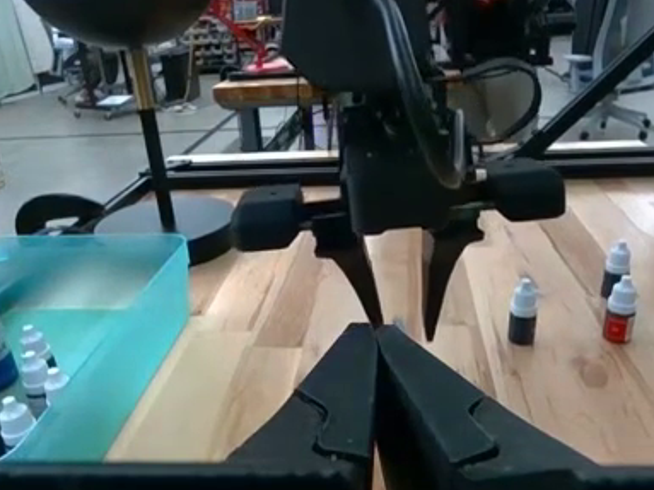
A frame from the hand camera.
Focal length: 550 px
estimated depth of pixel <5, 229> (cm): 278.3
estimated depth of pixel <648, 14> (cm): 379.5
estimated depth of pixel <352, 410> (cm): 6.9
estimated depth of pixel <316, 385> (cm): 7.7
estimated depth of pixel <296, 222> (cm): 31.5
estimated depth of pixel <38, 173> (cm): 356.7
